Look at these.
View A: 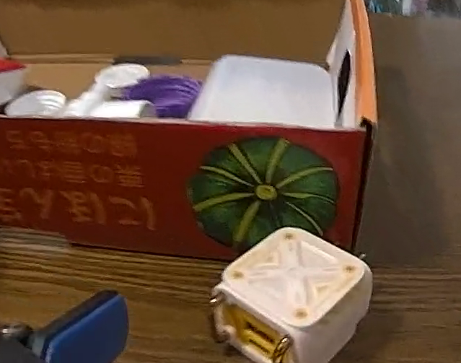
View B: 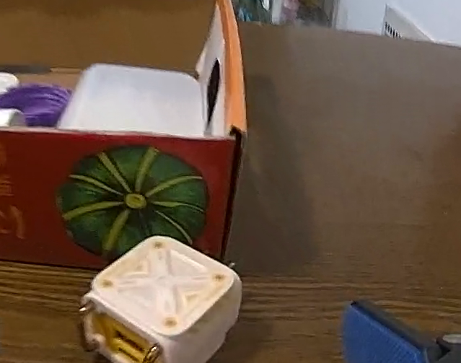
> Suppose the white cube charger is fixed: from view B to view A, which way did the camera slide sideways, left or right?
left
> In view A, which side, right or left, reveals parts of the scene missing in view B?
left
